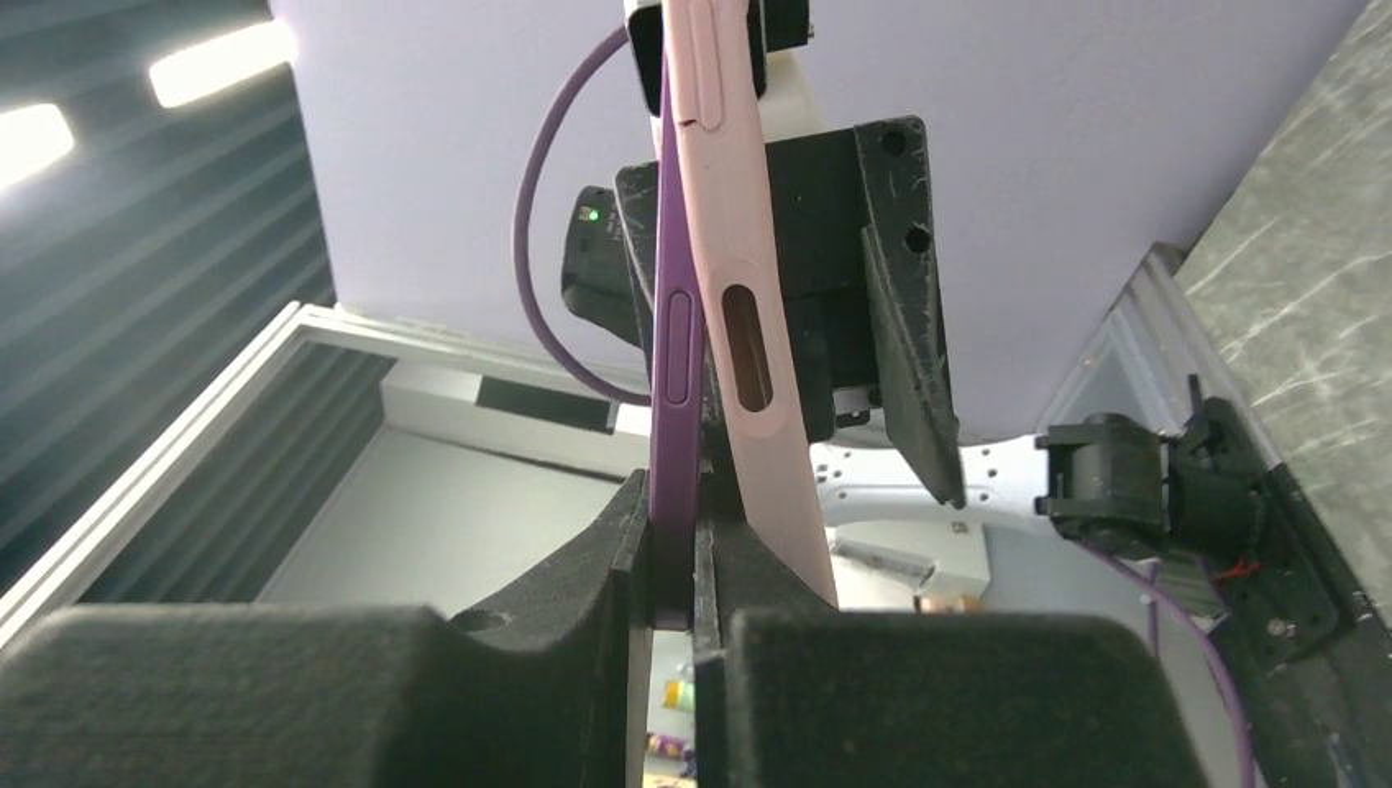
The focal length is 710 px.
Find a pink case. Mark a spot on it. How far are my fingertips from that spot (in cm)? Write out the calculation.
Where the fingertips would meet: pixel (681, 480), depth: about 14.9 cm
Pink case: pixel (708, 36), depth: about 11.5 cm
Ahead = object depth - fingertip depth = 11.5 - 14.9 = -3.4 cm
Right of the fingertips: about 0.6 cm
Down from the fingertips: about -7.6 cm
Total distance = sqrt(ahead^2 + right^2 + down^2) = sqrt((-3.4)^2 + 0.6^2 + (-7.6)^2) = 8.3 cm
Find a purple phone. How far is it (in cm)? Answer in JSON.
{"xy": [678, 319], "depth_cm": 11.6}
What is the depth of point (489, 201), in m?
0.74
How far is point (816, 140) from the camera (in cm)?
22.6
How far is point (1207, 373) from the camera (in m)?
0.58
